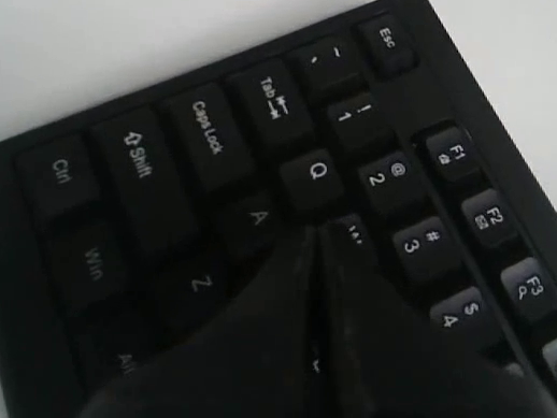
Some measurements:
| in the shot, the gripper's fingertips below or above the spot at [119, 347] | above |
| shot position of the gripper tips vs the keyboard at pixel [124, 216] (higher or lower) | lower |
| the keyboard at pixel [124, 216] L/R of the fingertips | left |
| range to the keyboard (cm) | 13.1 |
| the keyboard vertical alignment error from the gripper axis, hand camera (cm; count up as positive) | +1.0 |
